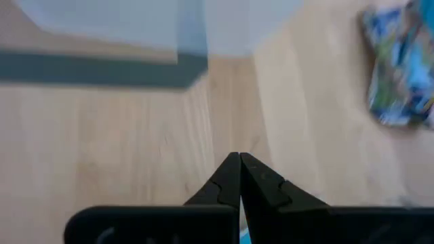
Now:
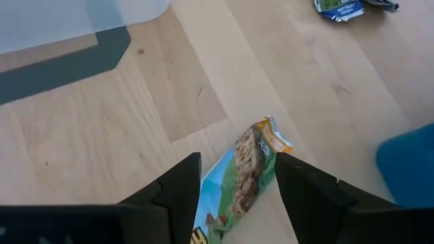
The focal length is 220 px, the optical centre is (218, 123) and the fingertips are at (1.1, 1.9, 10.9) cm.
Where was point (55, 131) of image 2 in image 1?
[110, 133]
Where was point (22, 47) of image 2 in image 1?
[100, 37]
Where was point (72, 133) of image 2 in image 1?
[126, 141]
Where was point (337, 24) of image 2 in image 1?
[381, 125]
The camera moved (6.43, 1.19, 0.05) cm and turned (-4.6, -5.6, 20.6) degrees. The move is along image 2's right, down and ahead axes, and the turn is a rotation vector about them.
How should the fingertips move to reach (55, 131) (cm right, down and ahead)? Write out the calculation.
In image 1: (110, 133)
Lens distortion: small
Without the rotation = (110, 133) rotated by (4.6, 5.6, -20.6) degrees = (142, 148)
Shift in x = 142 - 55 = 87 px
Pixels from centre = 142 - 218 = -76 px
Depth = (focal length × move right - pixels from centre × move ahead) / shift = (220 × 6.43 - (-76) × 0.05) / 87 = (1414.6 - (-3.8)) / 87 = 1418.4 / 87 = 16.3 cm
Right of the camera = (x - centre x) × depth / focal length = (55 - 218) × 16.3 / 220 = -12.1 cm
Down from the camera = (y - centre y) × depth / focal length = (131 - 123) × 16.3 / 220 = 0.6 cm
From the fingertips = (right, down, depth) - fingertips = (-12.1, 0.6, 16.3) - (1.1, 1.9, 10.9) = (-13.2, -1.3, 5.4) cm
If I closed now, would that point be between the fingertips? no
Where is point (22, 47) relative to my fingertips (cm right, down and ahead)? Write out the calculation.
In image 1: (100, 37)
Lens distortion: small
Without the rotation = (100, 37) rotated by (4.6, 5.6, -20.6) degrees = (99, 64)
Shift in x = 99 - 22 = 77 px
Pixels from centre = 99 - 218 = -119 px
Depth = (focal length × move right - pixels from centre × move ahead) / shift = (220 × 6.43 - (-119) × 0.05) / 77 = (1414.6 - (-5.95)) / 77 = 1420.55 / 77 = 18.4 cm
Right of the camera = (x - centre x) × depth / focal length = (22 - 218) × 18.4 / 220 = -16.4 cm
Down from the camera = (y - centre y) × depth / focal length = (47 - 123) × 18.4 / 220 = -6.4 cm
From the fingertips = (right, down, depth) - fingertips = (-16.4, -6.4, 18.4) - (1.1, 1.9, 10.9) = (-17.5, -8.3, 7.5) cm
If I closed now, would that point be between the fingertips? no
